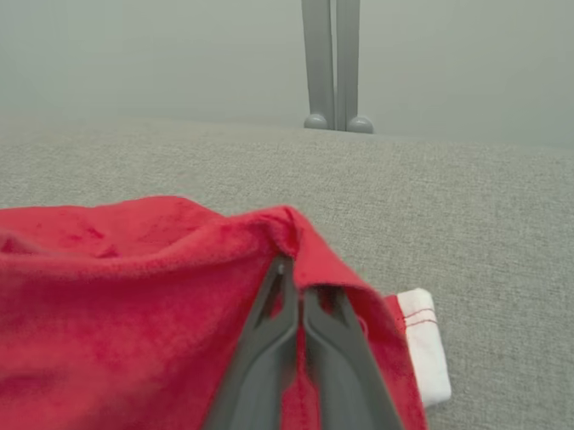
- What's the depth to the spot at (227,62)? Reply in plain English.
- It's roughly 67 centimeters from the lens.
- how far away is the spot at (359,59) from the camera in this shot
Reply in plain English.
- Maybe 59 centimeters.
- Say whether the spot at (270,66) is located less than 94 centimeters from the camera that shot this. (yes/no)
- yes
